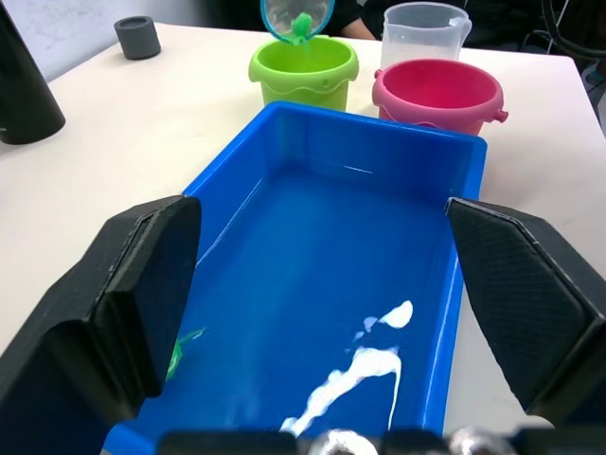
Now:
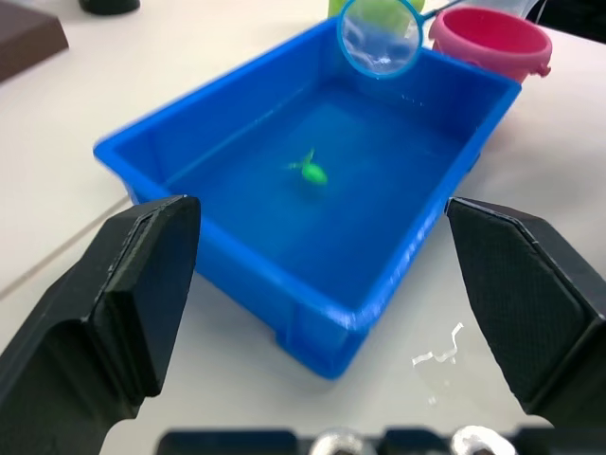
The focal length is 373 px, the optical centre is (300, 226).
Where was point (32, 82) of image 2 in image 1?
out of view
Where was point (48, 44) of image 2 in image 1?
out of view
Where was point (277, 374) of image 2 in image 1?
out of view
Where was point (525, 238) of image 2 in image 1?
on the gripper
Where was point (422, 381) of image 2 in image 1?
out of view
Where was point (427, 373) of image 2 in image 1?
out of view
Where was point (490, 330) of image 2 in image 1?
on the gripper
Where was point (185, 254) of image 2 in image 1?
on the gripper
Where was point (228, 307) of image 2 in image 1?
out of view
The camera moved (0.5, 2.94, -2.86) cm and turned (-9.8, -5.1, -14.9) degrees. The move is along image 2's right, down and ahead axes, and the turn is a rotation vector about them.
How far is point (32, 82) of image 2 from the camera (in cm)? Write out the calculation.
In image 1: out of view, so can't triangulate
Estimated depth ≈ 39.3 cm
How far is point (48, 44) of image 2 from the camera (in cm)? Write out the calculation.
In image 1: out of view, so can't triangulate
Estimated depth ≈ 41.2 cm
